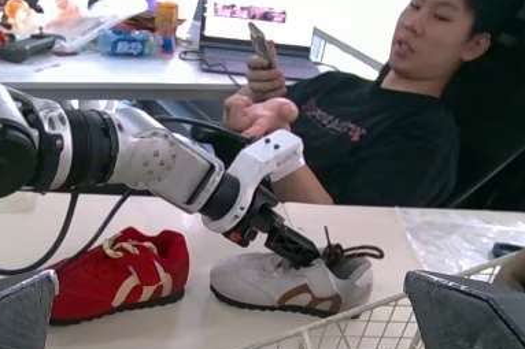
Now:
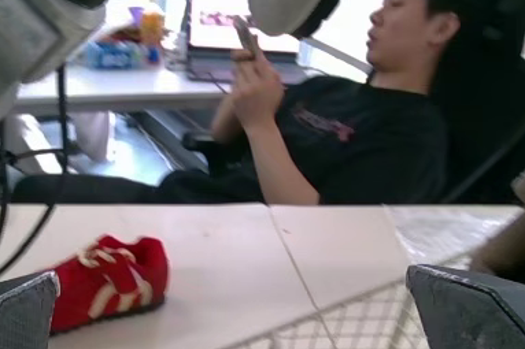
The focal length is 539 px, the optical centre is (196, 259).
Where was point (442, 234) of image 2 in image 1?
[451, 238]
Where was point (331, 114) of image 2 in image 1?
[343, 114]
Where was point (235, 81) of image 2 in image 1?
[248, 80]
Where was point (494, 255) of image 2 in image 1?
[521, 267]
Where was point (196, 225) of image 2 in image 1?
hidden
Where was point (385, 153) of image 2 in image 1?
[397, 155]
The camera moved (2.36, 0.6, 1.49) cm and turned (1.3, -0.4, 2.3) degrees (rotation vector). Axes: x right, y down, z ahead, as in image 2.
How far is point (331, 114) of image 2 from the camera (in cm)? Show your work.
Match in image 1: (343, 114)
Lens distortion: small
Corrected for the turn = (343, 114) rotated by (-1.3, 0.4, -2.3) degrees = (340, 121)
Shift in x = 340 - 331 = 9 px, too small to triangulate
Estimated depth ≈ 101.2 cm
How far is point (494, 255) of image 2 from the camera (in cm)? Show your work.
Match in image 1: (521, 267)
Lens distortion: too large to triangulate
Estimated depth ≈ 20.2 cm
